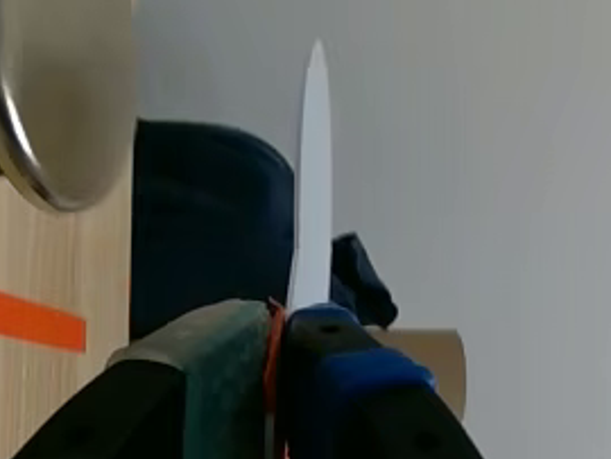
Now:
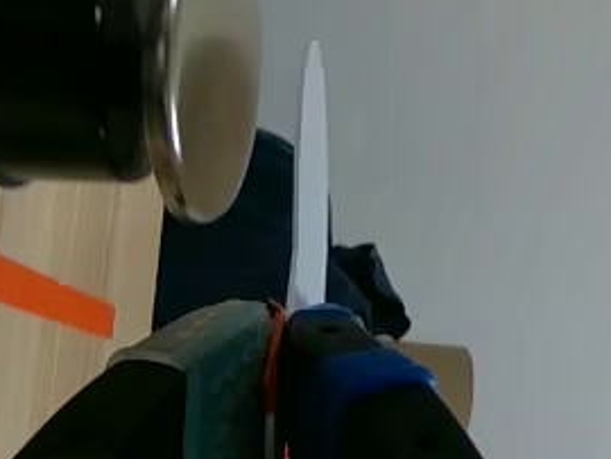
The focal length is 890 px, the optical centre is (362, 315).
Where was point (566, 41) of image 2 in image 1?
[535, 12]
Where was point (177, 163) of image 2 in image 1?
[24, 149]
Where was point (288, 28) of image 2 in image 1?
[253, 24]
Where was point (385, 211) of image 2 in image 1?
[369, 201]
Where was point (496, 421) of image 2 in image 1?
[501, 404]
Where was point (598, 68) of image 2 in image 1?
[570, 37]
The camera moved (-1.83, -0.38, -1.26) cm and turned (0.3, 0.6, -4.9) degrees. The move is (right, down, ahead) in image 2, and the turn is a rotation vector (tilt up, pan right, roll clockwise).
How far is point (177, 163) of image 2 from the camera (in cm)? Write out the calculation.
In image 1: (24, 149)
Lens distortion: small
With the camera's turn undone = (24, 149) rotated by (-0.3, -0.6, 4.9) degrees = (29, 124)
Disparity in x = 29 - 177 = -148 px
Pixels from centre = 29 - 362 = -333 px
Depth = (focal length * move right - pixels from centre * move ahead) / disparity = (890 * (-1.83) - (-333) * (-1.26)) / (-148) = (-1628.7 - 419.58) / (-148) = -2048.28 / (-148) = 13.8 cm
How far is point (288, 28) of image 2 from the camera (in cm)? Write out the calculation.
In image 1: (253, 24)
Lens distortion: small
With the camera's turn undone = (253, 24) rotated by (-0.3, -0.6, 4.9) degrees = (269, 20)
Disparity in x = 269 - 288 = -19 px
Pixels from centre = 269 - 362 = -93 px
Depth = (focal length * move right - pixels from centre * move ahead) / disparity = (890 * (-1.83) - (-93) * (-1.26)) / (-19) = (-1628.7 - 117.18) / (-19) = -1745.88 / (-19) = 91.9 cm
